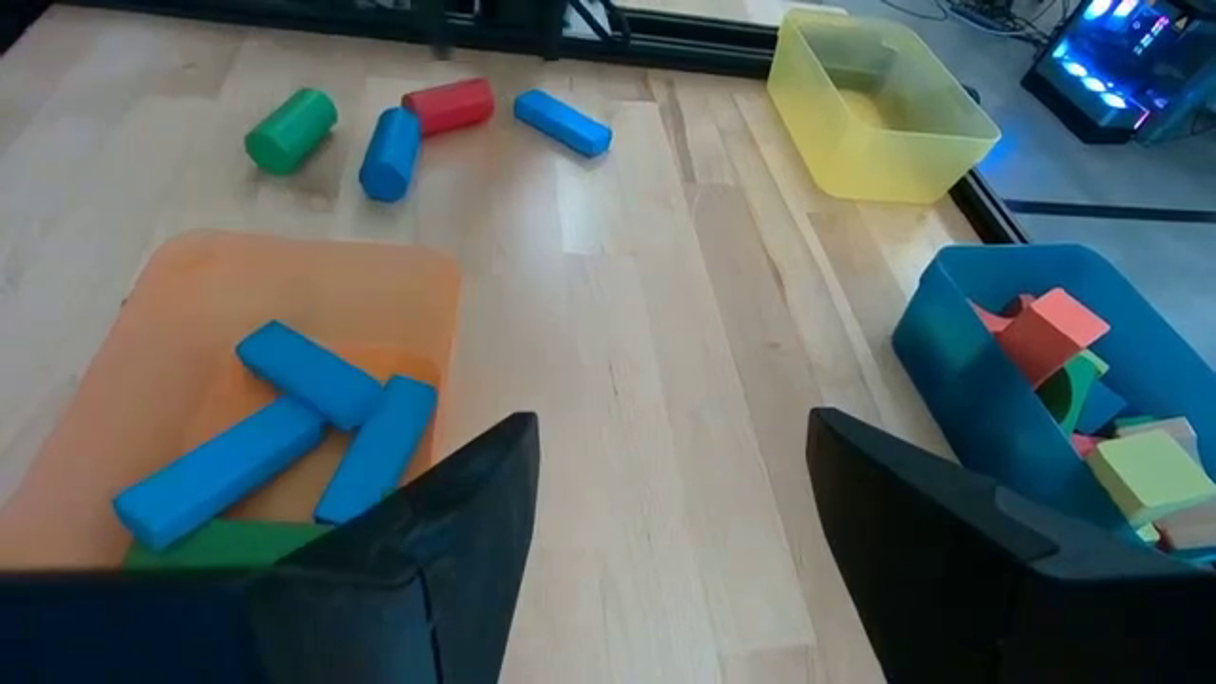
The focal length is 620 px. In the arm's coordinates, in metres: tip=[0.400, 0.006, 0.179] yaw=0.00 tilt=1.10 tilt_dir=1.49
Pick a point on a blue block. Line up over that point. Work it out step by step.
Blue block: at (563, 124)
Spot straight below the gripper: below the image
Offset right in the image: about -0.018 m
Offset up in the image: about 0.362 m
Image right, in the arm's axes = (cos(yaw), sin(yaw)) = (cos(0.00), sin(0.00)) = (1.000, 0.000)
Image up, in the arm's axes = (-sin(yaw), cos(yaw)) = (0.000, 1.000)
Move = offset right * image right + offset up * image up = -0.018 * (1.000, 0.000) + 0.362 * (0.000, 1.000) = (-0.018, 0.362) m
New position = tip + move = (0.400, 0.006) + (-0.018, 0.362) = (0.382, 0.368) m
Distance to move = sqrt((-0.018)^2 + 0.362^2) = 0.362 m
Lined up to begin with (within 0.02 m)? 0.362 >= 0.02, so no
